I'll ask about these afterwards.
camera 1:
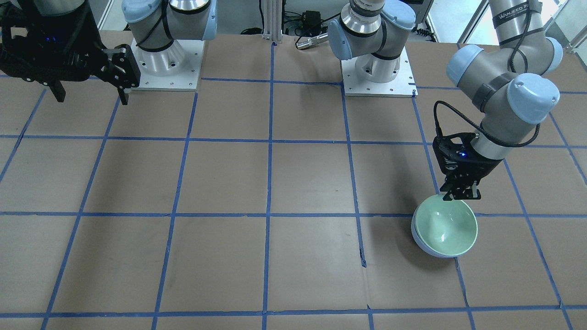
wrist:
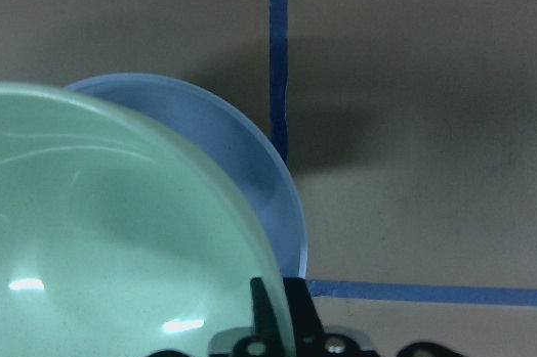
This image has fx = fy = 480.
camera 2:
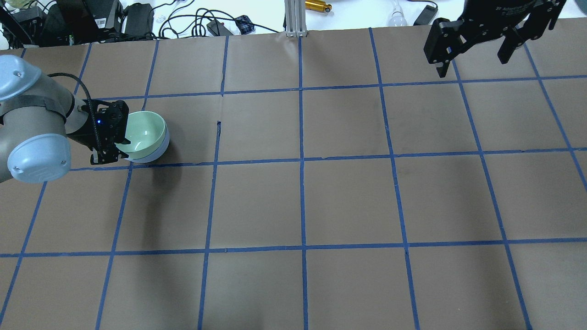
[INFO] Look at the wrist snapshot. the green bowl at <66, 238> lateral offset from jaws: 79 mm left
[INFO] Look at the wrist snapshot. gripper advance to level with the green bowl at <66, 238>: 19 mm
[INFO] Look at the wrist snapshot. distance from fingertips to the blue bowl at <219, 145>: 113 mm
